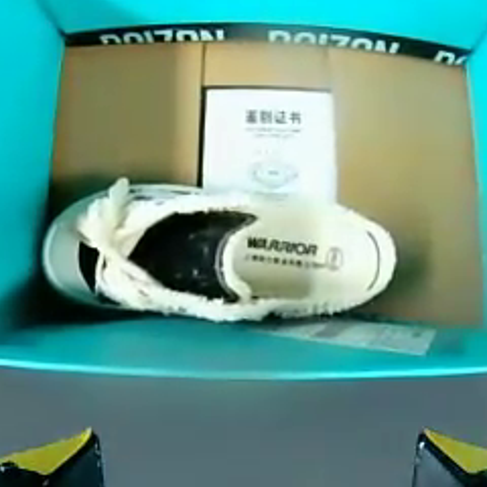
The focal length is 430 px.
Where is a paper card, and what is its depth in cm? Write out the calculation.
Pixel: (270, 138)
Edges: (203, 139), (334, 146)
Size in pixels = √((334 − 203)² + (146 − 139)²) = 131 px
Actual size ≈ 11.1 cm
Distance from the camera = focal length × actual size ÷ size in pixels = 430 × 11.1 ÷ 131 = 36.4 cm
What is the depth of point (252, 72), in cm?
34.2
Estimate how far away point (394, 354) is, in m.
0.222
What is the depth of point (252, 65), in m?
0.341
